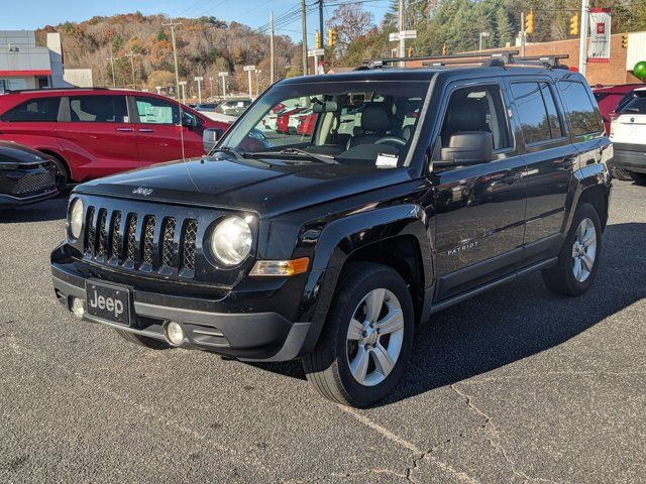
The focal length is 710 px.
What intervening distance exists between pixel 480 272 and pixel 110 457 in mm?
2596

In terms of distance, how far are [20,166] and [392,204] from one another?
7.13m

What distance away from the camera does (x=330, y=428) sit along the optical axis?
12.1 feet

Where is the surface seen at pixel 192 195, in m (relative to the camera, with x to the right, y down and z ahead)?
(-0.67, -0.24, 3.64)

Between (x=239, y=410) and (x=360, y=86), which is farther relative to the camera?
(x=360, y=86)

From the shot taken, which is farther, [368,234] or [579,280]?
[579,280]

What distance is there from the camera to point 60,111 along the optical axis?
11.7 m

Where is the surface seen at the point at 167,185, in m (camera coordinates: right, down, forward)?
(-0.84, -0.31, 3.83)

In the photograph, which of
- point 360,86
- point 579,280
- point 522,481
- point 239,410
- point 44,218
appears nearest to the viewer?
point 522,481

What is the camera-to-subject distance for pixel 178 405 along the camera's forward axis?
156 inches

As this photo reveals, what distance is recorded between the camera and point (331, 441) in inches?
140

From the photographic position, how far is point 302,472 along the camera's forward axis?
10.7 ft

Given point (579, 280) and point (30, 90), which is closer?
point (579, 280)

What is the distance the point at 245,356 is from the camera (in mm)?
3547

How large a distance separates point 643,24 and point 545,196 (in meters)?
60.8

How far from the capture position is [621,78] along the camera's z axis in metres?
49.7

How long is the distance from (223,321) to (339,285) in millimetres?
653

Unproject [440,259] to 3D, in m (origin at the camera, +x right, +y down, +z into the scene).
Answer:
(0.72, 0.11, 4.32)

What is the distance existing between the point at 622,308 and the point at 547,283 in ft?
2.02

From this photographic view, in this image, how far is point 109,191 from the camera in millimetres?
3963

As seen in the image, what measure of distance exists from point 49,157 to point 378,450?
27.3 ft

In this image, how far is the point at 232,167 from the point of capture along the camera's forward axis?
4230mm

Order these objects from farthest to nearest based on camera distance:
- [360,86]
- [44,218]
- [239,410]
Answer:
1. [44,218]
2. [360,86]
3. [239,410]
